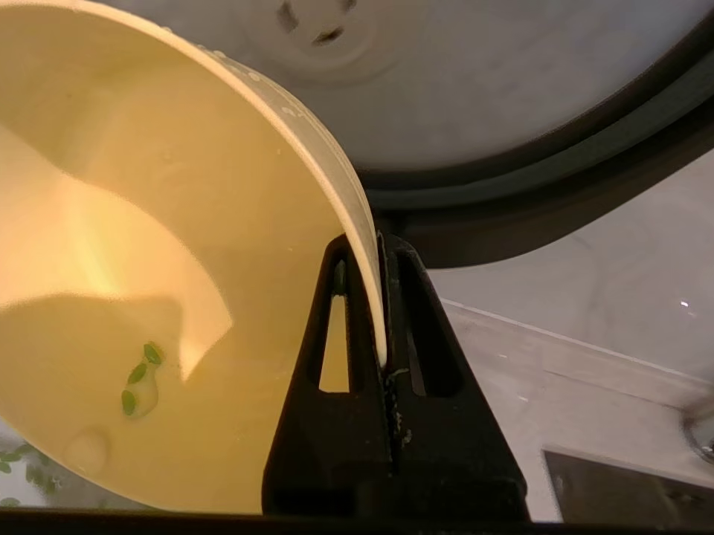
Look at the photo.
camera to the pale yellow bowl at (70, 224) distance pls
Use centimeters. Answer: That's 18.3 centimeters.
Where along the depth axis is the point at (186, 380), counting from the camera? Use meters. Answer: Looks like 0.197 meters.
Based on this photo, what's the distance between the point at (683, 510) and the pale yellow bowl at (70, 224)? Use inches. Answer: I'd say 23.2 inches.
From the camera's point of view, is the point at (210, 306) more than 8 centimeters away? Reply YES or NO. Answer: YES
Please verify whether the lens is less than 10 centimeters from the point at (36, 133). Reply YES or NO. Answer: NO
